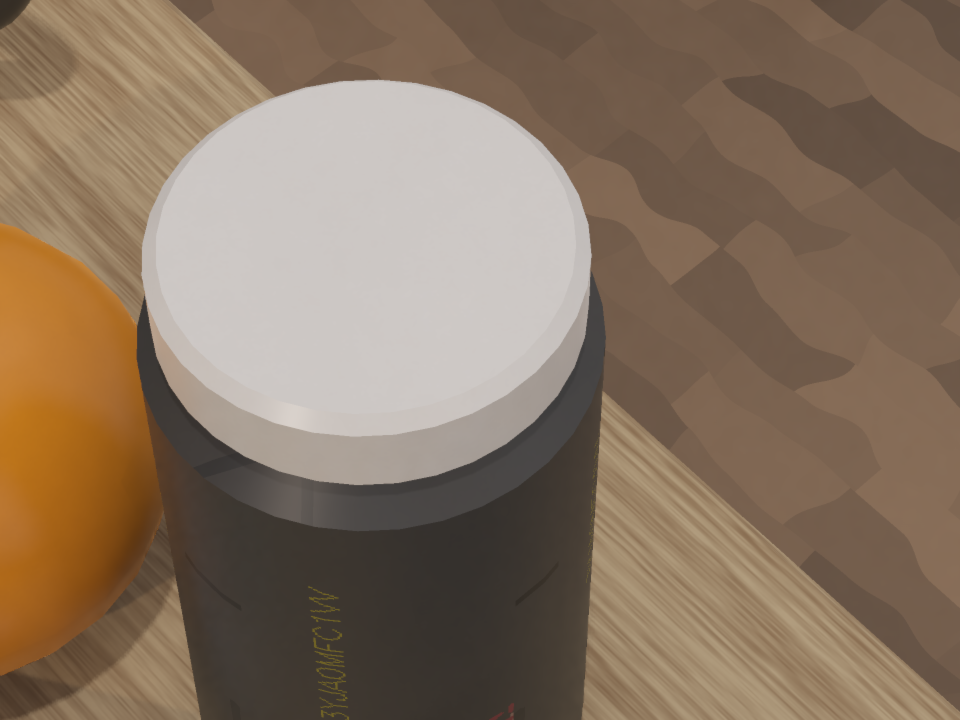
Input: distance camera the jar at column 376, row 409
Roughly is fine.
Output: Around 34 cm.
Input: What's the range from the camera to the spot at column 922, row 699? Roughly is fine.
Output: Roughly 46 cm from the viewpoint.
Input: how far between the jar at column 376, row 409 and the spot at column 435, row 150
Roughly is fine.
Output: Straight line: 4 cm.
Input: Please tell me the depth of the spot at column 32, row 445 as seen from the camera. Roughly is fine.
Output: That's 41 cm.
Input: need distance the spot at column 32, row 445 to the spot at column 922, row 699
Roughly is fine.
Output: My estimate is 15 cm.
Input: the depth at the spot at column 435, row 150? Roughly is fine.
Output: Somewhere near 36 cm.
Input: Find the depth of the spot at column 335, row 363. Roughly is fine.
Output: The depth is 34 cm.
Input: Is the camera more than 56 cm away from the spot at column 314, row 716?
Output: no
